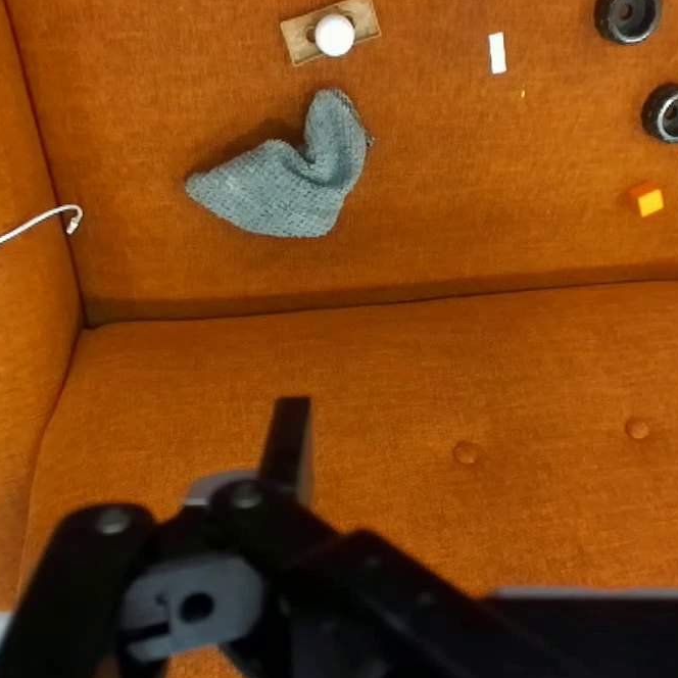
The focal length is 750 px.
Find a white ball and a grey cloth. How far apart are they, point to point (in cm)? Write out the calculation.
White ball: pixel (334, 35), depth ≈ 70.7 cm
Grey cloth: pixel (300, 174), depth ≈ 72.7 cm
Offset in the image plane ≈ 13.1 cm
Depth offset = 72.7 − 70.7 = 2.0 cm
Distance = √(offset in the image plane² + depth offset²) = √(13.1² + 2.0²) = 13.3 cm
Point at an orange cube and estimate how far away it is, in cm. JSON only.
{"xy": [649, 200], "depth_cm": 85.8}
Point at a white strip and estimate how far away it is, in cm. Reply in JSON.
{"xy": [496, 53], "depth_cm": 76.0}
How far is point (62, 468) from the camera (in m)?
0.698
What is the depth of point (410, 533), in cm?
63.6
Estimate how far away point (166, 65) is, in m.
0.714
